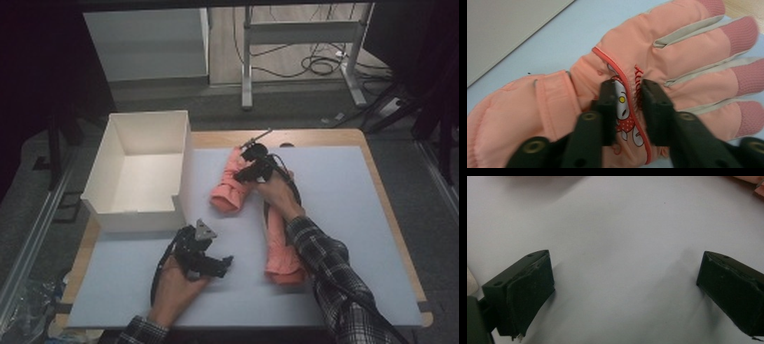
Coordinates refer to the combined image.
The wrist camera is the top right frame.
camera range to the pink glove at pixel (649, 66):
107 millimeters
distance pixel (639, 111) to the pink glove at pixel (649, 66):
33 millimeters
pixel (581, 138) to pixel (596, 10) straight line:
157 millimeters
pixel (596, 10) depth beyond pixel (707, 12):
68 millimeters
pixel (639, 111) observed depth:
96 millimeters
lens-to-pixel (701, 87) distance:
97 millimeters
measured depth of pixel (567, 41):
164 millimeters
real distance pixel (657, 141) to pixel (567, 41):
138 millimeters
